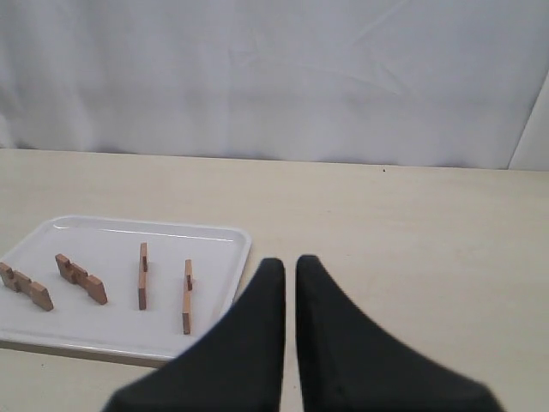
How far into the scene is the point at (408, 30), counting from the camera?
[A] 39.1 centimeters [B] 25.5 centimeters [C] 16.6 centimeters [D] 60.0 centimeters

D

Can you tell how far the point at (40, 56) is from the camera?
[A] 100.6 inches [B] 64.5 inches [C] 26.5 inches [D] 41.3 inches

C

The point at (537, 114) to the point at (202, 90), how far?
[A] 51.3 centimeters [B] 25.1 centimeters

A

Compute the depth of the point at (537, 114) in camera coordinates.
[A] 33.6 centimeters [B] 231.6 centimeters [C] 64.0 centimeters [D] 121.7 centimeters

C

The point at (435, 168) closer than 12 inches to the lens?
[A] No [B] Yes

A

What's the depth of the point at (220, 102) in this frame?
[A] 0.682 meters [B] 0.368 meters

A

